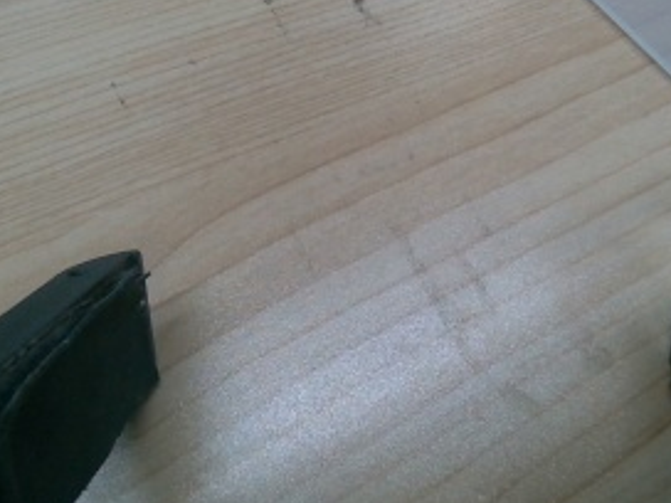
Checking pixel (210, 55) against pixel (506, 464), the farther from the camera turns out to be pixel (210, 55).
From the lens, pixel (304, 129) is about 11.9 cm away.
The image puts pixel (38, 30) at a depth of 13.6 cm.
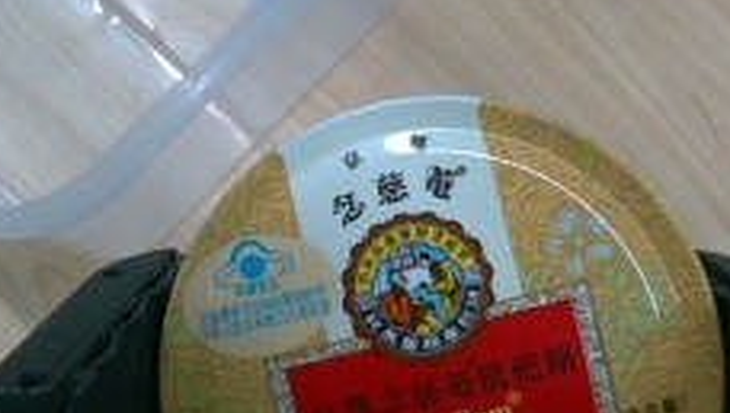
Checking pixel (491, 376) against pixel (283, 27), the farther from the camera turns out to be pixel (283, 27).
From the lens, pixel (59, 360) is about 6.9 cm away.
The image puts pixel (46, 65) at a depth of 25.9 cm.
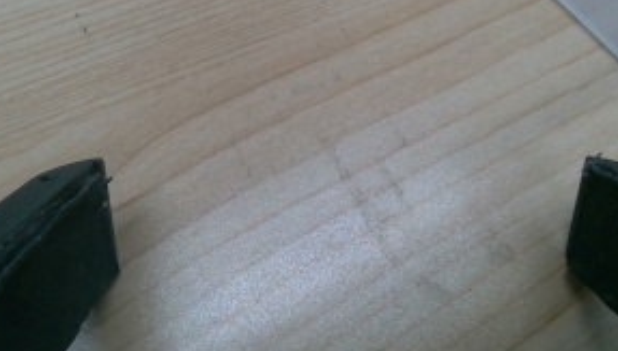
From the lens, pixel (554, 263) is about 9.8 cm away.
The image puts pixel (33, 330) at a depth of 6.2 cm.
